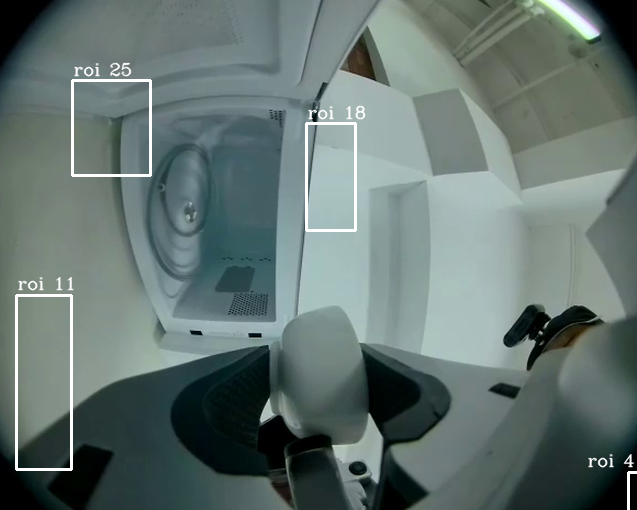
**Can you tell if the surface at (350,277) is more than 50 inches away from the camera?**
no

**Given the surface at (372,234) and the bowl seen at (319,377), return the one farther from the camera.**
That's the surface at (372,234).

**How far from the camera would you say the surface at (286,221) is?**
It's roughly 7.2 inches from the lens.

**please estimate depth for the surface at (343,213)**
Its depth is about 23.5 inches.

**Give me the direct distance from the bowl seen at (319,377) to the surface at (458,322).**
That's roughly 31.2 inches.

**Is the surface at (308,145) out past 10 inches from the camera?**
no

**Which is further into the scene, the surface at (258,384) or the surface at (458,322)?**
Farther: the surface at (458,322)

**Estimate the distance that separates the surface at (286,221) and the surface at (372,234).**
Around 20.0 inches, point to point.

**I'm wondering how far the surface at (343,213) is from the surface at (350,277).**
9.3 inches or so.

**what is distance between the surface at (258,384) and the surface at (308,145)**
Looks like 8.1 inches.

